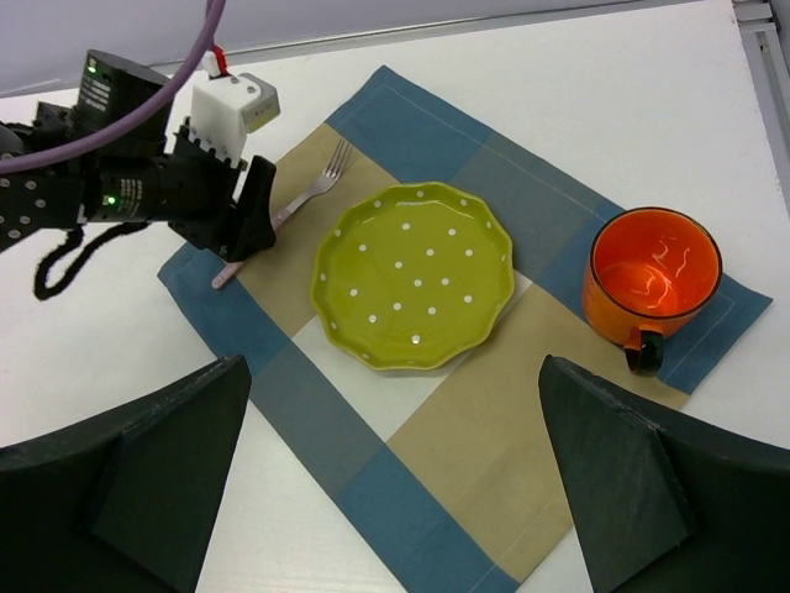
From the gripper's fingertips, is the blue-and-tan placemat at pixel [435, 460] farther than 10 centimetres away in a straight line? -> yep
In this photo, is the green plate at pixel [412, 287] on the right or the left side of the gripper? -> right
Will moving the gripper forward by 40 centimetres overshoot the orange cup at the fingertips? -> yep
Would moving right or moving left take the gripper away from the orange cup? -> left
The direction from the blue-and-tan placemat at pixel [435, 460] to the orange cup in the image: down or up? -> up
